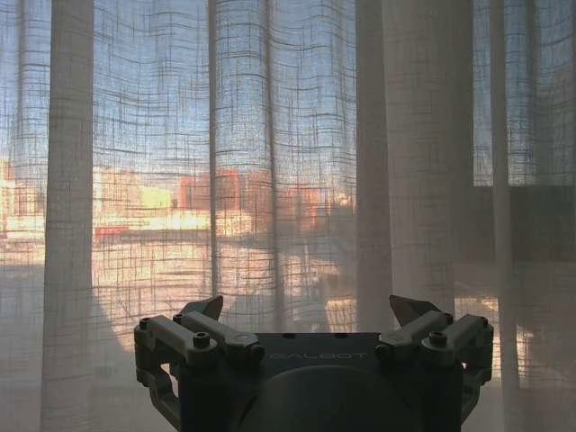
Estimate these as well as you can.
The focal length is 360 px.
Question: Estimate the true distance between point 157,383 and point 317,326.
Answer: around 0.320m

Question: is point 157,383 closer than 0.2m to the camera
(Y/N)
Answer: Y

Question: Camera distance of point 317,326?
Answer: around 0.452m

